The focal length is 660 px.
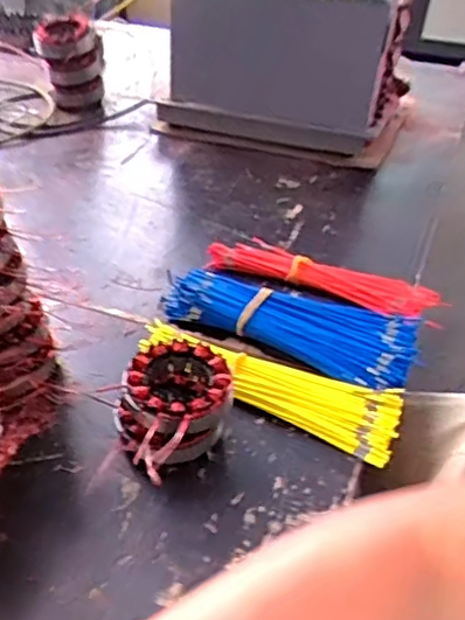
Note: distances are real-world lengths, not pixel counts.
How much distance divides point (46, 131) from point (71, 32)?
0.469ft

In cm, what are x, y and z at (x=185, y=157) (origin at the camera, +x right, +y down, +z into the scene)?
(-7.1, -21.6, 99.6)

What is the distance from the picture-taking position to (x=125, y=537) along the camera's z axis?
476 millimetres

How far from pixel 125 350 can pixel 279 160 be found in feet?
1.454

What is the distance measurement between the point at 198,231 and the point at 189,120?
269 mm

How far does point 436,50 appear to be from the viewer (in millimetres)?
2620

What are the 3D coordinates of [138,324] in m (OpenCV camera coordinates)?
(-0.095, 0.015, 0.668)

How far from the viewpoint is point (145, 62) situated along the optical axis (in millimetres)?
1208

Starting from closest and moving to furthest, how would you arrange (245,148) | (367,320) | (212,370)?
(212,370) < (367,320) < (245,148)

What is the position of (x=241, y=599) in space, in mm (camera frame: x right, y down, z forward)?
(4, 127, 279)

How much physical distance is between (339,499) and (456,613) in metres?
0.223

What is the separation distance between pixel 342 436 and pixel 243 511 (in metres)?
0.113

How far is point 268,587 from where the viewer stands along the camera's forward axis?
281mm

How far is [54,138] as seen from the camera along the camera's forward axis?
100.1 centimetres

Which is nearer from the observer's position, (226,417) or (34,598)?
(34,598)

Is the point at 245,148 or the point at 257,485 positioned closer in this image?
the point at 257,485

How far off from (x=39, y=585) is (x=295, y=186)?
2.080 ft

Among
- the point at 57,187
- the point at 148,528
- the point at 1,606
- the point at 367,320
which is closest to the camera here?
the point at 1,606

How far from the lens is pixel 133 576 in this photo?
0.447m

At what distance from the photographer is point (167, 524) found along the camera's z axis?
48.5 cm

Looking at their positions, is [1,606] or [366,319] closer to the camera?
[1,606]

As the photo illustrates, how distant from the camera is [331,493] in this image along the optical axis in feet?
1.686

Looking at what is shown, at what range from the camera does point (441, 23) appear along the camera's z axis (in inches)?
99.22
